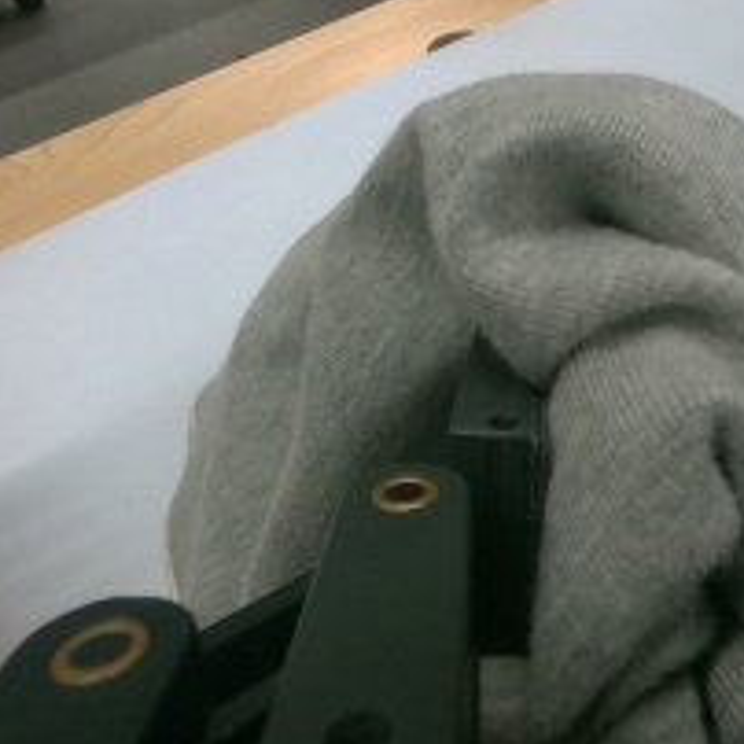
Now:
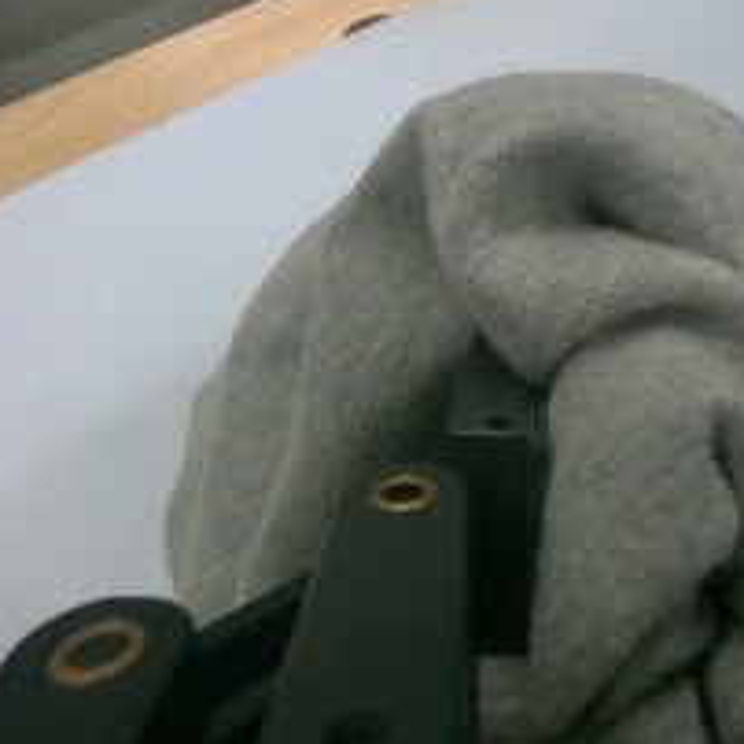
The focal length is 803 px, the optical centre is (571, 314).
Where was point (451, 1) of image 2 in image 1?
[528, 21]
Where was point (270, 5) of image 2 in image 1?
[360, 21]
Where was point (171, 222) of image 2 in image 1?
[280, 216]
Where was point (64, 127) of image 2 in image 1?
[177, 128]
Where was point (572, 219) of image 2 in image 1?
moved
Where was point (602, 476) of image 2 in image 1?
moved
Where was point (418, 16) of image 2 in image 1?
[498, 34]
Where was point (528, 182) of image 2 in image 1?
moved
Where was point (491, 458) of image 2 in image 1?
on the gripper
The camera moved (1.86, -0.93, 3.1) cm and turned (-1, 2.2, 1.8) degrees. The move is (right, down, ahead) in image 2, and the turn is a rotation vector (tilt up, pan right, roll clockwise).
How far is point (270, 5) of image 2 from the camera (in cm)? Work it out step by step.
In image 1: (360, 21)
Lens distortion: small
Without the rotation = (360, 21) rotated by (1, -2.2, -1.8) degrees = (316, 9)
Parallax in x = 316 - 270 = 46 px
Pixels from centre = 316 - 571 = -255 px
Depth = (focal length · move right - pixels from centre · move ahead) / parallax = (803 · 1.86 - (-255) · 3.1) / 46 = (1493.58 - (-790.5)) / 46 = 2284.08 / 46 = 49.7 cm
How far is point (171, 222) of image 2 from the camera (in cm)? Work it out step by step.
In image 1: (280, 216)
Lens distortion: small
Without the rotation = (280, 216) rotated by (1, -2.2, -1.8) degrees = (241, 210)
Parallax in x = 241 - 171 = 70 px
Pixels from centre = 241 - 571 = -330 px
Depth = (focal length · move right - pixels from centre · move ahead) / parallax = (803 · 1.86 - (-330) · 3.1) / 70 = (1493.58 - (-1023)) / 70 = 2516.58 / 70 = 36.0 cm
